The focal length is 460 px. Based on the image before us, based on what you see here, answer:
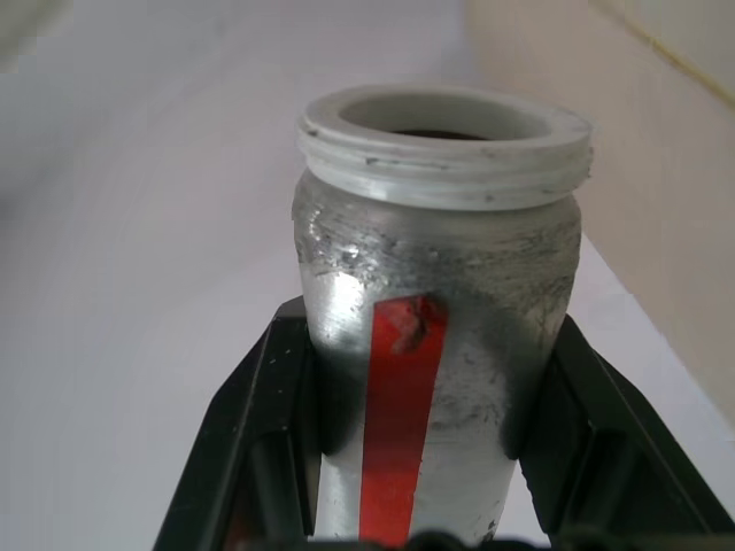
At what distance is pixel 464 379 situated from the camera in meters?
0.063

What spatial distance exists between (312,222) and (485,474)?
5.2 centimetres

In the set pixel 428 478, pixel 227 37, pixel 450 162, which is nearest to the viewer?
pixel 450 162

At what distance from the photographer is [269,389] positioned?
0.207ft

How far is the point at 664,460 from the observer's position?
0.193ft

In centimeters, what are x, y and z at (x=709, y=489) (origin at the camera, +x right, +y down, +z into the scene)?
(4.4, 2.7, 5.7)

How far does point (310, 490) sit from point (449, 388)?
0.028 m

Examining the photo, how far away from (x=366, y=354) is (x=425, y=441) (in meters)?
0.018

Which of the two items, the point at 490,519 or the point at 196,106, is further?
the point at 196,106

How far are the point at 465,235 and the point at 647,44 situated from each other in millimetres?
242

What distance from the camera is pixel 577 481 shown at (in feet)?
0.209

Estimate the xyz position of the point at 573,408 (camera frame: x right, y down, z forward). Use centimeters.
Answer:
(2.9, 1.8, 6.3)

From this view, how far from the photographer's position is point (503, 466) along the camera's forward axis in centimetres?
7.9

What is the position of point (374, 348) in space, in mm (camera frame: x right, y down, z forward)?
(1, 10, 62)

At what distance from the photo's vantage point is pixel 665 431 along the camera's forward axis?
0.062 meters

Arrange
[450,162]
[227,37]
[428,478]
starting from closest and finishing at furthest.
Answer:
[450,162] < [428,478] < [227,37]

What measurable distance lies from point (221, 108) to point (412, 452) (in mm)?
834

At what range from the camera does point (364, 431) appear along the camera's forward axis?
70 mm

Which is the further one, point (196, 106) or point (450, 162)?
point (196, 106)

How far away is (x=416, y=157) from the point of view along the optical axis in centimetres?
5.2

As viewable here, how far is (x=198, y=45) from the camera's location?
0.778 meters

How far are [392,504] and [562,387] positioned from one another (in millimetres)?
35

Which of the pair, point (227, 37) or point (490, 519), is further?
point (227, 37)
